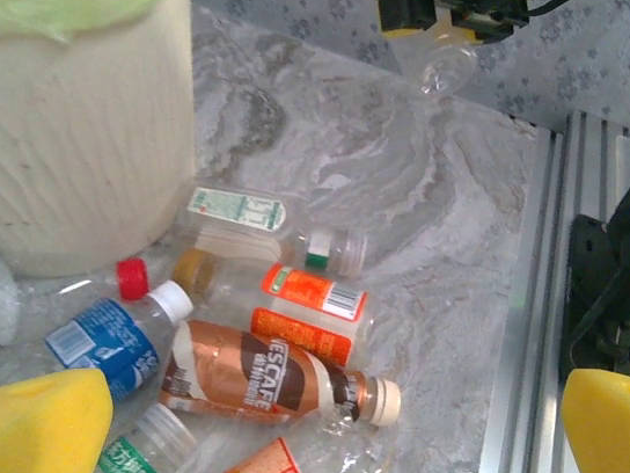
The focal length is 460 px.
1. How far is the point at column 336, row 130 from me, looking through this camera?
About 53.4 cm.
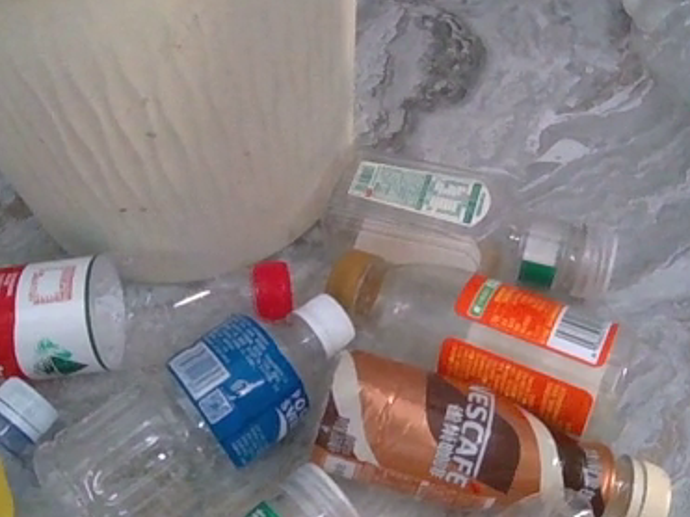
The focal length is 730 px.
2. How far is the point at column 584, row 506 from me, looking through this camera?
About 32.0 cm.
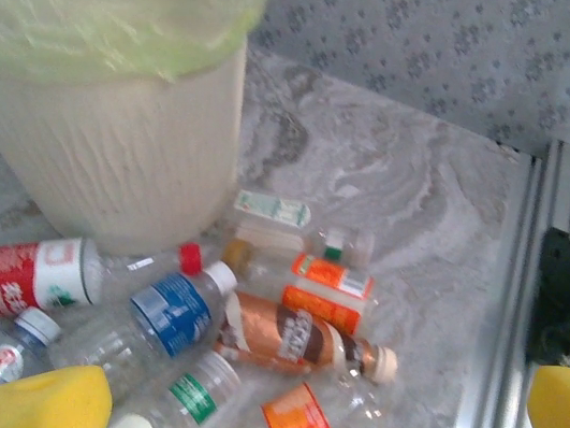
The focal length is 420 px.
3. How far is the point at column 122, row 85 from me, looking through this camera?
About 28.3 cm.
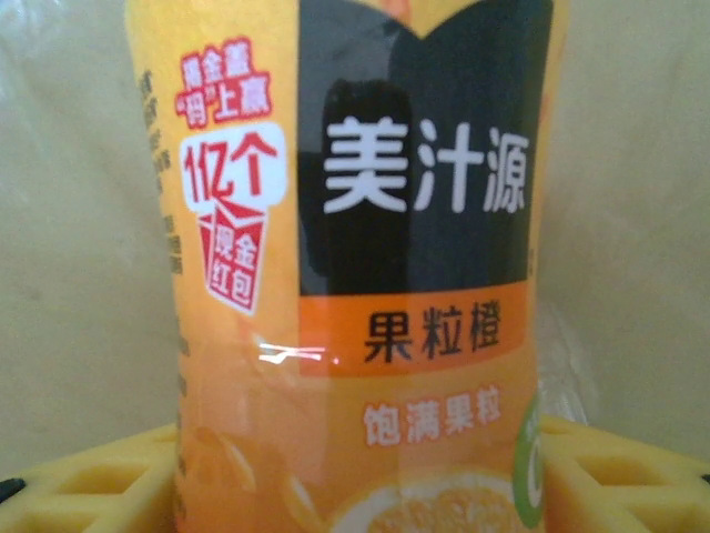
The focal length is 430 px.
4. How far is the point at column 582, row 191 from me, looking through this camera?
About 20.1 cm.
